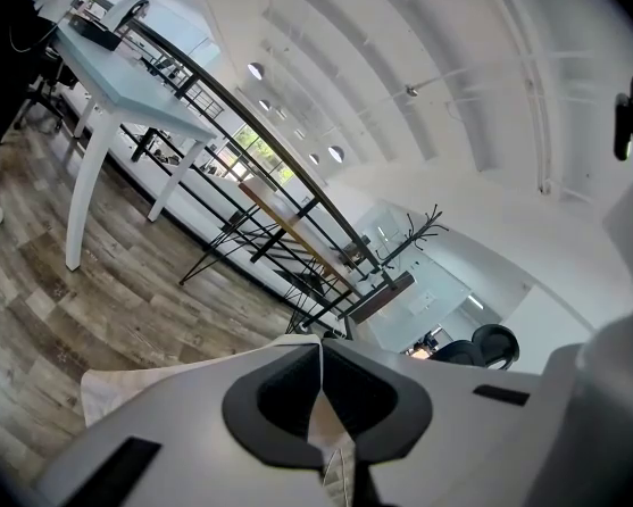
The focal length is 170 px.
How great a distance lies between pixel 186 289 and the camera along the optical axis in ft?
2.864

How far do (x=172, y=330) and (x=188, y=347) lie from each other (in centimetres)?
11.2

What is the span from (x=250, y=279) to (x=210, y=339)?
0.711 meters

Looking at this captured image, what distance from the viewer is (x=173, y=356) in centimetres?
55.8

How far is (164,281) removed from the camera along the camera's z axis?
30.19 inches

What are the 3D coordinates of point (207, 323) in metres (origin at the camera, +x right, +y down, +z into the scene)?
(-0.621, 0.394, 0.840)

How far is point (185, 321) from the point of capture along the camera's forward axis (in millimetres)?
736

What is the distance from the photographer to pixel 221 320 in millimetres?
936

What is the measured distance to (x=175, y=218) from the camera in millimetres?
1070

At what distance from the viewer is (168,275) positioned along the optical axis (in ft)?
2.682

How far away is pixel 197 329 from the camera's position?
76.2 centimetres

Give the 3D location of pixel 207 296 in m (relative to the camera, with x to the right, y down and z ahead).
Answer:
(-0.693, 0.267, 0.969)

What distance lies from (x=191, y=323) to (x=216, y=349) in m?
0.193

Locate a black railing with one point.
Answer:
[241,157]

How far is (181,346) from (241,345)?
0.372 meters
